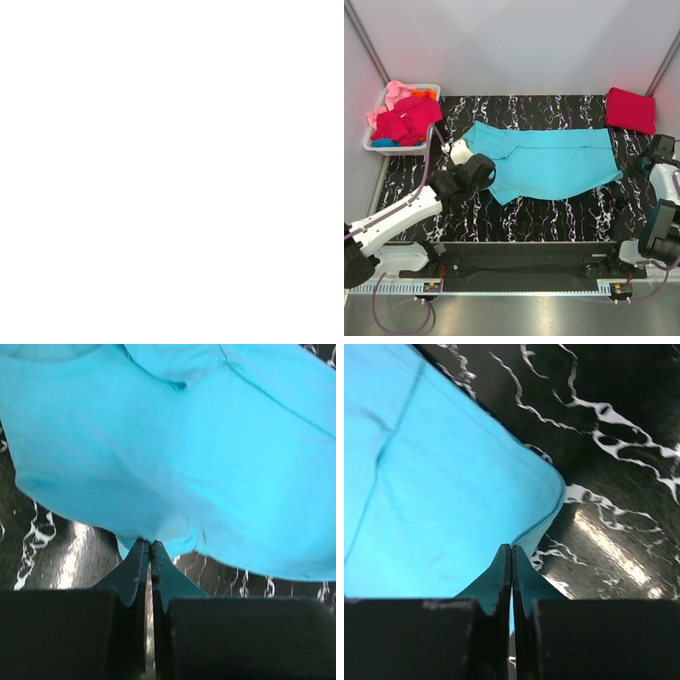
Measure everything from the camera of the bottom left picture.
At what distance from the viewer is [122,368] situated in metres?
0.294

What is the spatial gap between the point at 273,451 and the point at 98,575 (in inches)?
11.61

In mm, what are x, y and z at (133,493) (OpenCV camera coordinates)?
(-39, -21, 302)

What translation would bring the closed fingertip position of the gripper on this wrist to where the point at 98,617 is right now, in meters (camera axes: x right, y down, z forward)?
(0.001, -0.007, -0.114)

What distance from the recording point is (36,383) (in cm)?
25.6

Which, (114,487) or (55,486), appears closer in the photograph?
(55,486)

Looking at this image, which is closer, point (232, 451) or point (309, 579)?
point (232, 451)

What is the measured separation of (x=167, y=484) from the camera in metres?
0.326

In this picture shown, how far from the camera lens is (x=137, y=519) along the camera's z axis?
0.982 feet

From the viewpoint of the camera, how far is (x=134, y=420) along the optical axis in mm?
302

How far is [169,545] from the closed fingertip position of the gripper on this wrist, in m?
0.168

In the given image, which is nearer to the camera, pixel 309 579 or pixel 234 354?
pixel 234 354

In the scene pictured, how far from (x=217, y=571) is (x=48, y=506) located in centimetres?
23.1

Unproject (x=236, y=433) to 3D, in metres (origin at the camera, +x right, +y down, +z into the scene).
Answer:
(0.090, -0.104, 0.368)

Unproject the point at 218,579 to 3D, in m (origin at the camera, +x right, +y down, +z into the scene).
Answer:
(0.069, 0.092, 0.376)

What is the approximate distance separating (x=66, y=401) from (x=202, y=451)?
0.167 metres

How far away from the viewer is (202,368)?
0.334 m

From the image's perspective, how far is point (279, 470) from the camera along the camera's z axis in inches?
16.06

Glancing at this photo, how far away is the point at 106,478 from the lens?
0.289 m

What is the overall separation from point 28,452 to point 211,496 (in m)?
0.217

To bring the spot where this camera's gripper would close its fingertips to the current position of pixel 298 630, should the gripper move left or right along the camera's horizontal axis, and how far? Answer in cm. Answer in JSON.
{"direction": "right", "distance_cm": 2.5}

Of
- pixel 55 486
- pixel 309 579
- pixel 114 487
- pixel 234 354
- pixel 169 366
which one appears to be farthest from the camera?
pixel 309 579

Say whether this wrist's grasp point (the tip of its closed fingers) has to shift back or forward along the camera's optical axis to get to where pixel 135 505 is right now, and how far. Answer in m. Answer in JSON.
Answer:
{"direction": "forward", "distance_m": 0.153}

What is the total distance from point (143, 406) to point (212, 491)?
0.135m

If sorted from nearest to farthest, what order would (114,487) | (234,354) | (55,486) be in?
(55,486), (114,487), (234,354)

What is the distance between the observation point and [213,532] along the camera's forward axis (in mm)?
358

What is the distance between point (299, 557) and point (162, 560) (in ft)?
1.279
